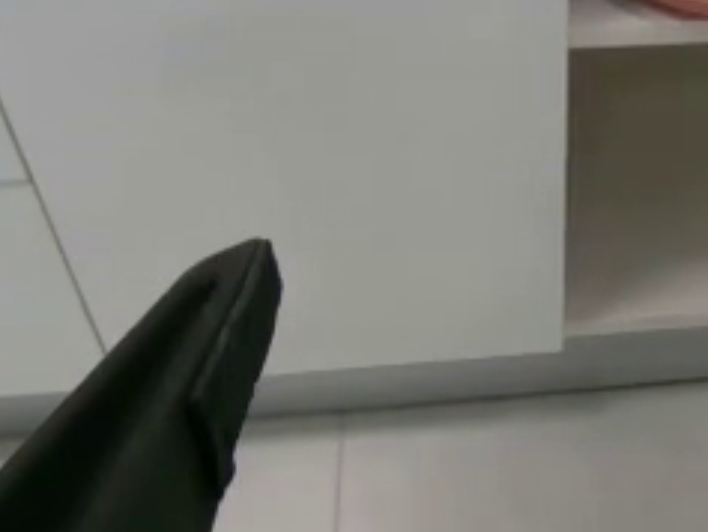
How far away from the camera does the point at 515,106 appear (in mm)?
677

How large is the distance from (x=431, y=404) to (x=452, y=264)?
19.6 centimetres

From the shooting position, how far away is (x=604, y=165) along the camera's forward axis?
36.92 inches

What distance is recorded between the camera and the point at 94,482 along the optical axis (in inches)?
3.72

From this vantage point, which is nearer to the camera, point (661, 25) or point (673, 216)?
point (661, 25)

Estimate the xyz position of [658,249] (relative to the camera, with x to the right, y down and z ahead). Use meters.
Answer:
(0.273, -0.016, 0.852)

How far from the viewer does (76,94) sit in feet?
2.31

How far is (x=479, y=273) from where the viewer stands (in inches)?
29.95

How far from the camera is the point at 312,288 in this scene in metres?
0.78

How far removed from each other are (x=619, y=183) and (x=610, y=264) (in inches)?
4.37

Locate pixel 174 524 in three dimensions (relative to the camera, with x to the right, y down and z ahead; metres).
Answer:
(-0.017, 0.025, 0.101)

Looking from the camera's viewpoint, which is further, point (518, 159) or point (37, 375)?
point (37, 375)

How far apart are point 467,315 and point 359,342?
90mm

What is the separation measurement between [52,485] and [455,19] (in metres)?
0.59

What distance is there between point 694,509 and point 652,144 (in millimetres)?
371

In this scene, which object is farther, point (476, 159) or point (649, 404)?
point (649, 404)

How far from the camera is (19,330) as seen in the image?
82.7 cm

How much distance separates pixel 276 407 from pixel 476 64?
39.5 centimetres

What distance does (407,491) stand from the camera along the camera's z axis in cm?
84.4

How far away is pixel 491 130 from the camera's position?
689mm

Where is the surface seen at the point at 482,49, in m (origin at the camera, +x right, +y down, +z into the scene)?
(0.086, -0.143, 0.655)
